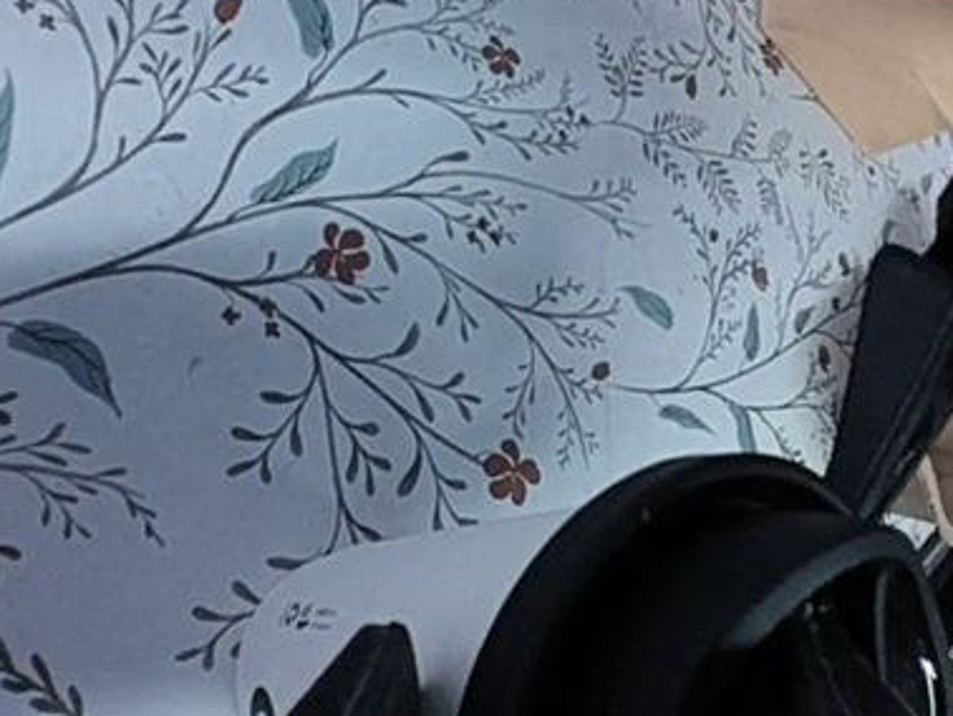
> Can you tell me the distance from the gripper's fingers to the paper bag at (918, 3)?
It measures 34.0 cm.
